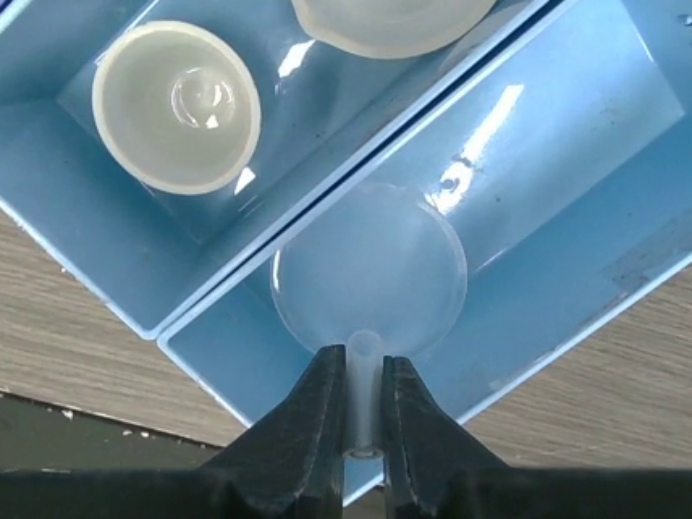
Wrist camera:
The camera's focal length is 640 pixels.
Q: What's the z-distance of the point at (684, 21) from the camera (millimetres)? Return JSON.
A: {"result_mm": 173}
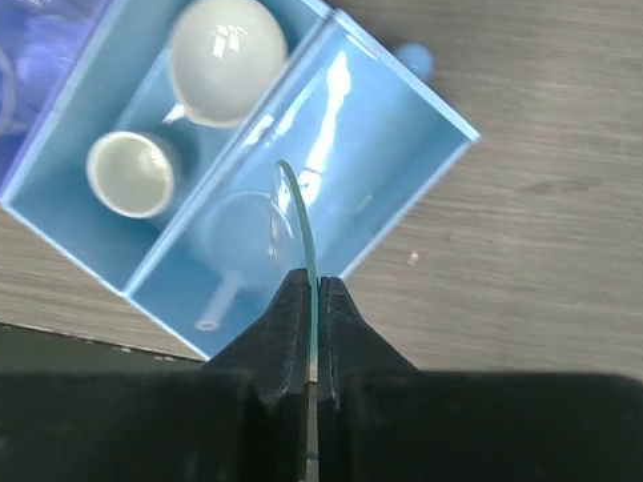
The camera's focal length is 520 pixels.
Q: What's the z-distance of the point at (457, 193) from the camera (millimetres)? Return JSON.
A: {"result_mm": 290}
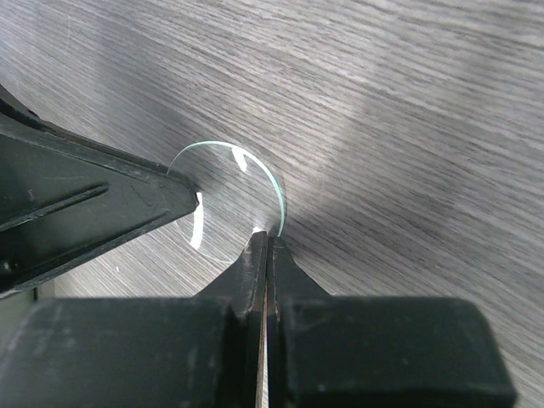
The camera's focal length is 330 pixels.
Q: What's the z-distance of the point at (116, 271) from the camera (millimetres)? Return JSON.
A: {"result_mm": 243}
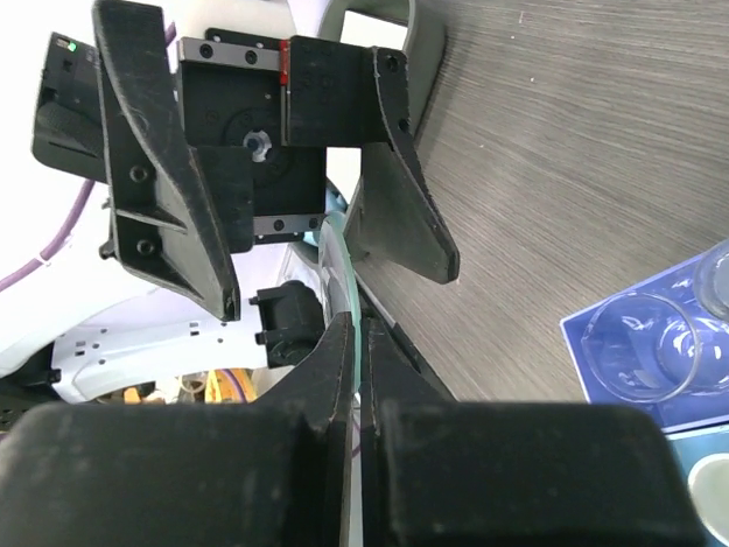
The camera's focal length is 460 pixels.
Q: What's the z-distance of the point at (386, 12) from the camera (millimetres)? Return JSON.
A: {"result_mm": 575}
